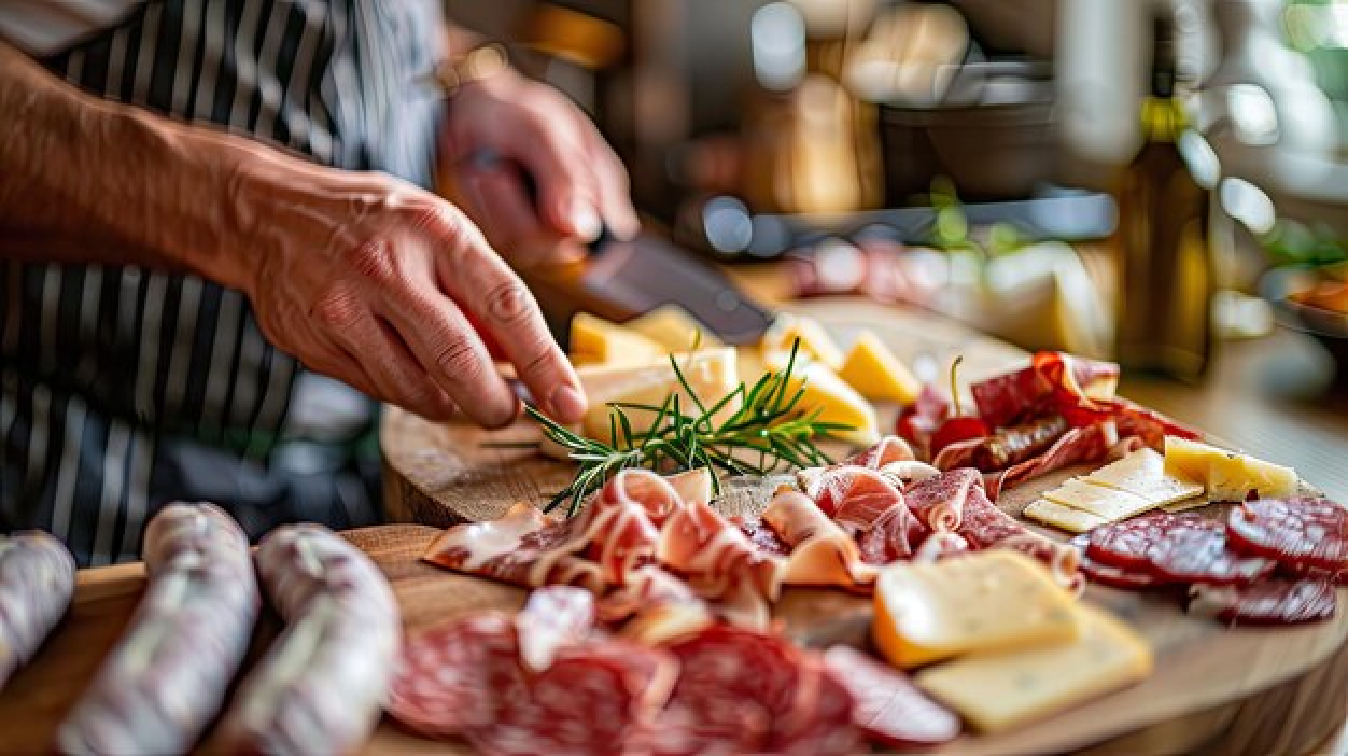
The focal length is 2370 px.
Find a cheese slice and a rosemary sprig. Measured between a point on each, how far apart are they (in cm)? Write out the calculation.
Cheese slice: pixel (1041, 675), depth: about 95.3 cm
Rosemary sprig: pixel (698, 436), depth: about 126.6 cm
Offset across the image: about 16.1 cm
Depth offset = 126.6 - 95.3 = 31.3 cm
Total distance = sqrt(offset across the image^2 + depth offset^2) = sqrt(16.1^2 + 31.3^2) = 35.2 cm
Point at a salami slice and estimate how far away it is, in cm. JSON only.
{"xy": [1267, 602], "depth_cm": 103.5}
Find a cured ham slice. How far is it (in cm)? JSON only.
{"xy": [517, 550], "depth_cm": 109.6}
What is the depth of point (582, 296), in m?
1.571
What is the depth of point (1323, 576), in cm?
106.1
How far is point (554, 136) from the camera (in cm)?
161.7
